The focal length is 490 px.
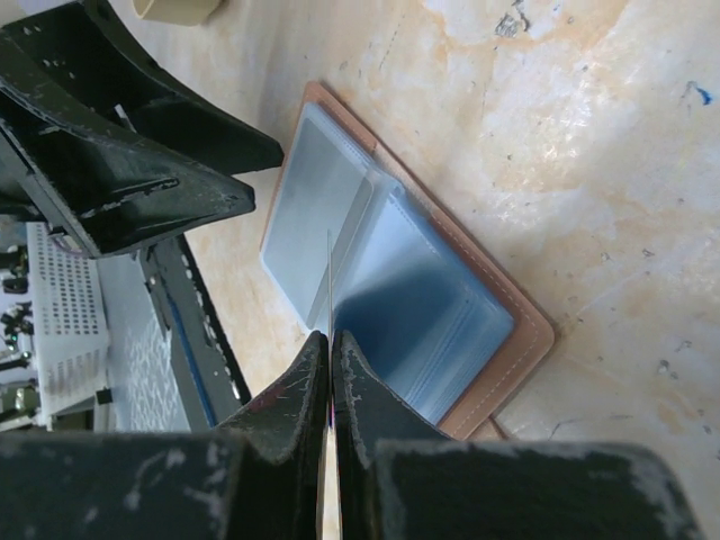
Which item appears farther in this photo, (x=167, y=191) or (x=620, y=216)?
(x=167, y=191)

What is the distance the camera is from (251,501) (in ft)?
0.123

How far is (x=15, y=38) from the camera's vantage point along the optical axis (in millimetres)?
206

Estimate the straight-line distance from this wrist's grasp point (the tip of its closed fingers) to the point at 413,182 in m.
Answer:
0.066

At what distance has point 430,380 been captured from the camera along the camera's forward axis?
165 millimetres

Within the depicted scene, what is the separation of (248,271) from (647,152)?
246mm

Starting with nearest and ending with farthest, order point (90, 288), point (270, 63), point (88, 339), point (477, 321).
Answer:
point (477, 321), point (270, 63), point (88, 339), point (90, 288)

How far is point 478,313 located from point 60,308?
0.824 metres

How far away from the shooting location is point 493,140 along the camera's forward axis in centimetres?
15.0

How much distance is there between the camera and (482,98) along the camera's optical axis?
15.2 centimetres

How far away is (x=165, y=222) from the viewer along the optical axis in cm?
23.3

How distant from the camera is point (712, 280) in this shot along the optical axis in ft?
0.347

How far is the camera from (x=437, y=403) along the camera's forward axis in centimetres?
16.5

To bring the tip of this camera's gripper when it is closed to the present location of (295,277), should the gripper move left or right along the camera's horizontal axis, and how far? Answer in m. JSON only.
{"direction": "left", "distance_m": 0.023}

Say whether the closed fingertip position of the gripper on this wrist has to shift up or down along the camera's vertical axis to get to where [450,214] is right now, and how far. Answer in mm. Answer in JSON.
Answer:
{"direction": "up", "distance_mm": 40}

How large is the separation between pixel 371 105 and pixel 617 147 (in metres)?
0.103

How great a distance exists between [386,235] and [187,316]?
312 millimetres

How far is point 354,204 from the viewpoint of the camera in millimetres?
192

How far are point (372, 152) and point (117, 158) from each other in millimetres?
115

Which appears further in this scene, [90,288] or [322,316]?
[90,288]

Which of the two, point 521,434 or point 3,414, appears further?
point 3,414

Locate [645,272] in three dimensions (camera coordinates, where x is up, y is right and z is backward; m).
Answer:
(-0.001, 0.068, -0.117)

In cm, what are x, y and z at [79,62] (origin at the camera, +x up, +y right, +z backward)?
(10.2, -13.8, -23.3)

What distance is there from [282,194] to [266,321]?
3.67 inches

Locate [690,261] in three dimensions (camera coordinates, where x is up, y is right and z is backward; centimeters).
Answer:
(0.2, 7.3, -10.9)

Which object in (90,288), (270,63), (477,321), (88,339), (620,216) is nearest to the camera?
(620,216)

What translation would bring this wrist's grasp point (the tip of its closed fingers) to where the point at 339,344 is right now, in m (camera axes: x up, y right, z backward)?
(0.002, 0.003, 0.021)
